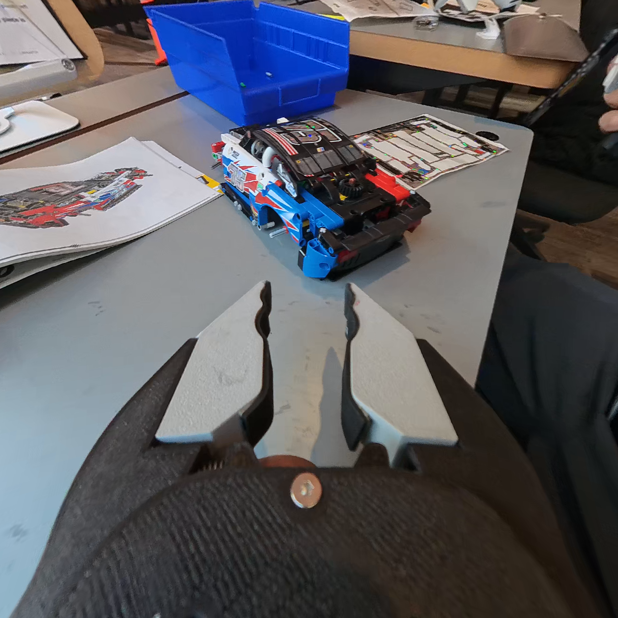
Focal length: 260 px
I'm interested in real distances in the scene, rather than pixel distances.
The Euclidean distance from the spot at (556, 128) to the spot at (392, 245) measures 97 centimeters.
The z-distance from the camera to the spot at (539, 108) is 45 centimeters.
The spot at (314, 216) has a depth from the camera of 20 centimeters.
The distance between the lens and the spot at (344, 0) is 50 centimeters.
In this image, the depth of the spot at (392, 245) is roughly 26 centimeters.
Looking through the camera, the spot at (241, 235) is about 26 centimeters away.
The distance from the camera to the spot at (556, 128) is 78 centimeters.
Straight-line distance, the spot at (286, 288) to the spot at (241, 235): 8 centimeters.
